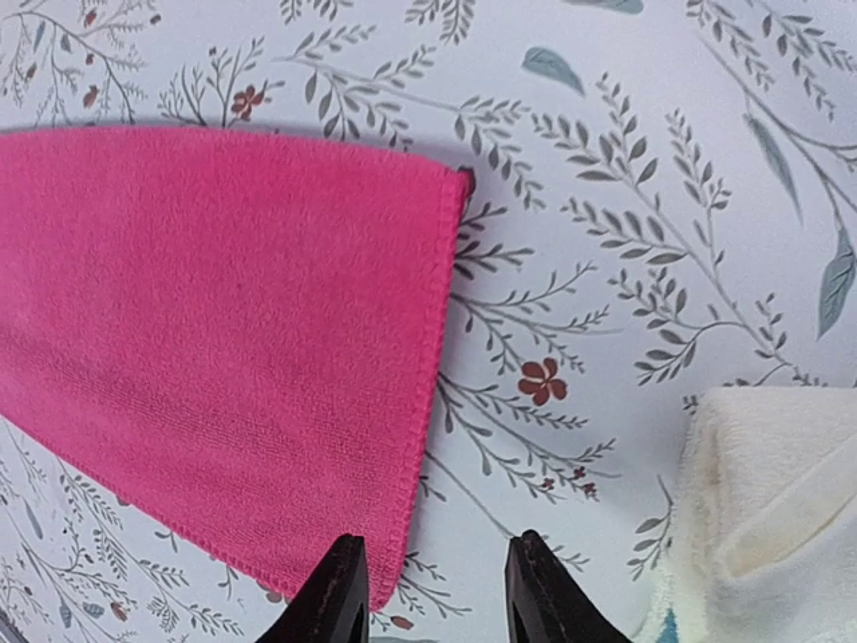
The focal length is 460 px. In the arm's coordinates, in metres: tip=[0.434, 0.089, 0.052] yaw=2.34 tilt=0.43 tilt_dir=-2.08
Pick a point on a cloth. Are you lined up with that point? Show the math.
Cloth: pixel (759, 568)
Going straight down, the gripper lands at: (454, 482)
Offset right in the picture ≈ 0.079 m
Offset up in the picture ≈ -0.008 m
Picture right, in the arm's axes = (cos(yaw), sin(yaw)) = (cos(2.34), sin(2.34)) = (-0.696, 0.718)
Picture up, in the arm's axes = (-sin(yaw), cos(yaw)) = (-0.718, -0.696)
Move = offset right * picture right + offset up * picture up = 0.079 * (-0.696, 0.718) + (-0.008) * (-0.718, -0.696) = (-0.049, 0.062) m
Target = tip + move = (0.434, 0.089) + (-0.049, 0.062) = (0.385, 0.151) m
Length of the move = sqrt((-0.049)^2 + 0.062^2) = 0.079 m
Lined up (within 0.02 m)? 0.079 >= 0.02, so no
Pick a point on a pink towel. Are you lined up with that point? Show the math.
Pink towel: pixel (224, 298)
Going straight down, the gripper lands at: (454, 482)
Offset right in the picture ≈ -0.075 m
Offset up in the picture ≈ 0.060 m
Picture right, in the arm's axes = (cos(yaw), sin(yaw)) = (cos(2.34), sin(2.34)) = (-0.696, 0.718)
Picture up, in the arm's axes = (-sin(yaw), cos(yaw)) = (-0.718, -0.696)
Move = offset right * picture right + offset up * picture up = -0.075 * (-0.696, 0.718) + 0.060 * (-0.718, -0.696) = (0.009, -0.096) m
Target = tip + move = (0.434, 0.089) + (0.009, -0.096) = (0.443, -0.007) m
Length of the move = sqrt(0.009^2 + (-0.096)^2) = 0.096 m
Lined up (within 0.02 m)? 0.096 >= 0.02, so no
